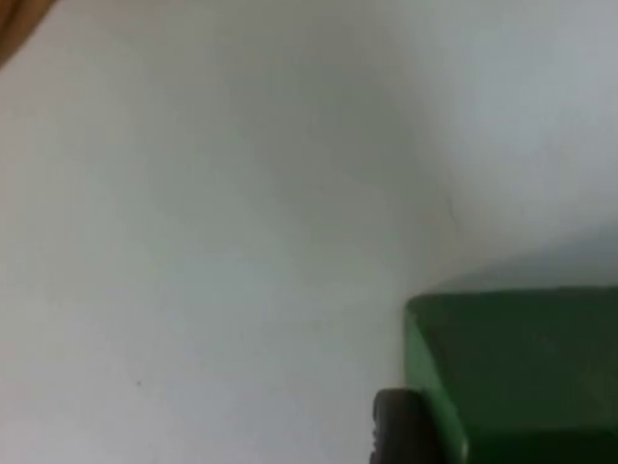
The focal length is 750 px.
### Please report the distance between the lens and pixel <600, 107>. Answer in a sentence.
Seen from the camera, pixel <600, 107> lies at a depth of 126 mm.

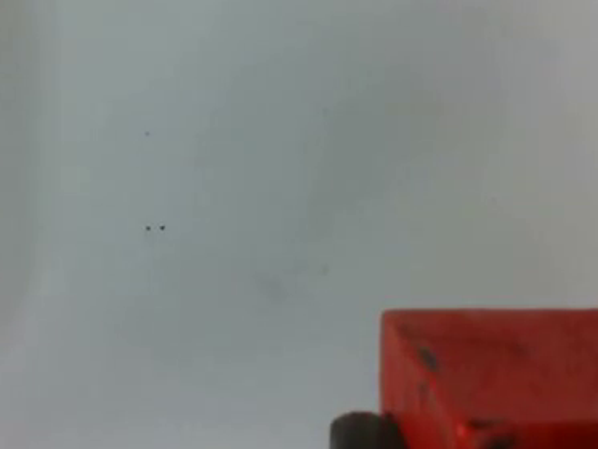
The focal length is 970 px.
### Please report the distance between the lens and pixel <72, 417>. Answer in a sentence.
Seen from the camera, pixel <72, 417> lies at a depth of 312 mm.

